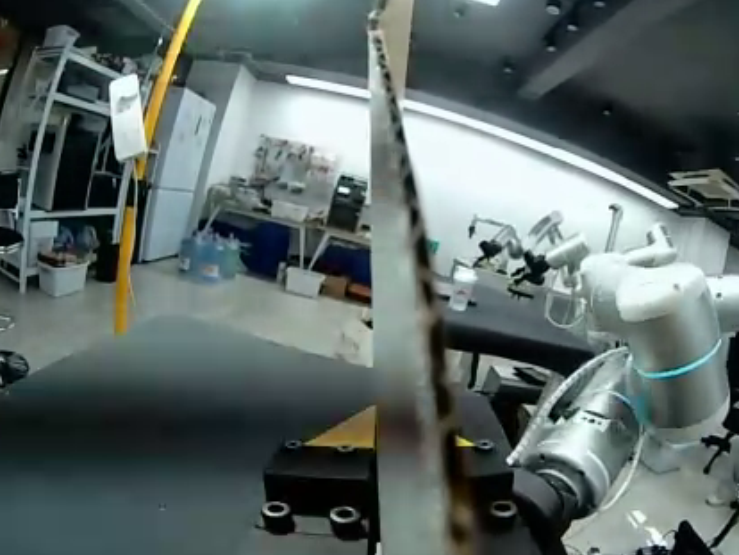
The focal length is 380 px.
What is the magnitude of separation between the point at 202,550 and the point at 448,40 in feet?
15.17

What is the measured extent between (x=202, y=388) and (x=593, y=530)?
1.72 meters

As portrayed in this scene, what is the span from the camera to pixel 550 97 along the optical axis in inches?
165.67

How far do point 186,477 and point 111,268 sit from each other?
3207mm

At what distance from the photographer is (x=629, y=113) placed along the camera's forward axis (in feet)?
12.25

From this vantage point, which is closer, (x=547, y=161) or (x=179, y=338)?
(x=179, y=338)

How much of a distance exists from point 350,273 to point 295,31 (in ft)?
10.55

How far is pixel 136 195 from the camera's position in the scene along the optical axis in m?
0.85

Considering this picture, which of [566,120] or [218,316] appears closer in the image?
[218,316]

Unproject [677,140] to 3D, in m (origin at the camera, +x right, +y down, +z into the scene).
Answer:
(4.282, -1.932, 3.708)

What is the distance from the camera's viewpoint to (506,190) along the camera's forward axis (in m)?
4.80

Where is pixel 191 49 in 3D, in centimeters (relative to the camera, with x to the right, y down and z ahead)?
(-250.2, -312.6, 409.4)

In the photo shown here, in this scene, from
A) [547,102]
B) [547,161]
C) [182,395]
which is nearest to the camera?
[182,395]

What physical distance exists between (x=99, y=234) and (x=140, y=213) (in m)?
0.60

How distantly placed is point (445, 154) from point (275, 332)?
3.32 meters

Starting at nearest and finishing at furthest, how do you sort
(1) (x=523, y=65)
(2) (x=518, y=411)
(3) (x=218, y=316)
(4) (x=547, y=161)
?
(2) (x=518, y=411) → (3) (x=218, y=316) → (1) (x=523, y=65) → (4) (x=547, y=161)

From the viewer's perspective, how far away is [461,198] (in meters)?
4.82

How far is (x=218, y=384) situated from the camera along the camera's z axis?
50.9 cm

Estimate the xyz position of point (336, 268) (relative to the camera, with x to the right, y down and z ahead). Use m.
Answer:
(-0.398, -0.108, 4.532)

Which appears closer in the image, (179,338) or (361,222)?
(179,338)

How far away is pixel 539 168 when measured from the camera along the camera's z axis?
4.78 metres

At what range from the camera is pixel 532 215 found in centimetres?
483.2

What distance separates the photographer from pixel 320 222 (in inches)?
177.15
